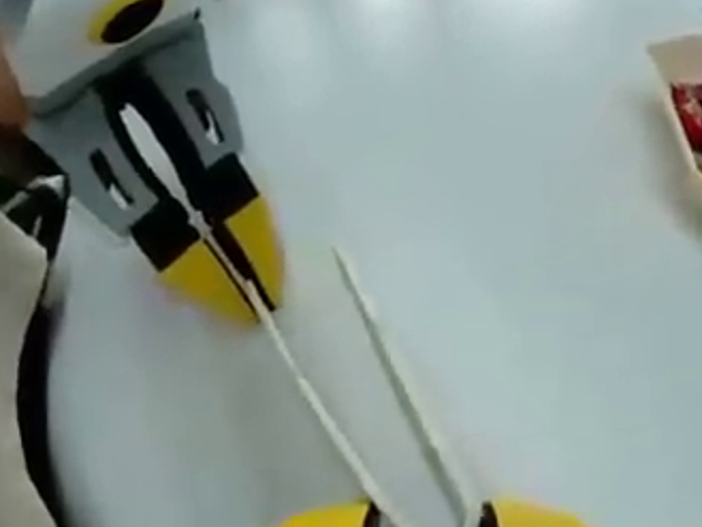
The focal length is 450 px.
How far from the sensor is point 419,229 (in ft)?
0.680

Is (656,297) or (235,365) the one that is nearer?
(656,297)

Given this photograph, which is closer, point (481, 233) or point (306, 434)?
point (306, 434)

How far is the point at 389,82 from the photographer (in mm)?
292

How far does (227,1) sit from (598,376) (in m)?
0.672

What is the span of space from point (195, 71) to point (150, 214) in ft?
0.197

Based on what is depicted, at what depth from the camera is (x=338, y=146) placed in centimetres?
26.3

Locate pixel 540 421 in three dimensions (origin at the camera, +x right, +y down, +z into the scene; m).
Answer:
(0.065, 0.055, 0.141)

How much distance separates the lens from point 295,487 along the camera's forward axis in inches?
6.09

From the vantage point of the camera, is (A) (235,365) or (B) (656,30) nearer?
(A) (235,365)

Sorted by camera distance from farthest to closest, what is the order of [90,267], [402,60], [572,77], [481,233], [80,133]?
[402,60], [90,267], [572,77], [481,233], [80,133]

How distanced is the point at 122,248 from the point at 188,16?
0.182 m

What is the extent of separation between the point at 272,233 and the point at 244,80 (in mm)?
232

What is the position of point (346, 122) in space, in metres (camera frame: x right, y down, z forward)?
(-0.005, -0.088, 0.275)

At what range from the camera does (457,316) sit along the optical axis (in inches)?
6.89

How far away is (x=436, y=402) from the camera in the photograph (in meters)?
0.158

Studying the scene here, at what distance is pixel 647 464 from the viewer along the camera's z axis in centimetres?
11.8

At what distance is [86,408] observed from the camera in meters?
0.211

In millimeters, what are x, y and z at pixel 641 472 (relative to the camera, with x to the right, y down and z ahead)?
(96, 71, 117)

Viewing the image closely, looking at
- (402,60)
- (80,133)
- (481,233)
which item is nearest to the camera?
(80,133)

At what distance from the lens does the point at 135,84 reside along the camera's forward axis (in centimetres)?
15.9

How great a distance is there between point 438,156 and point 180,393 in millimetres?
176

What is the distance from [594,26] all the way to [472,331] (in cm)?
27.7
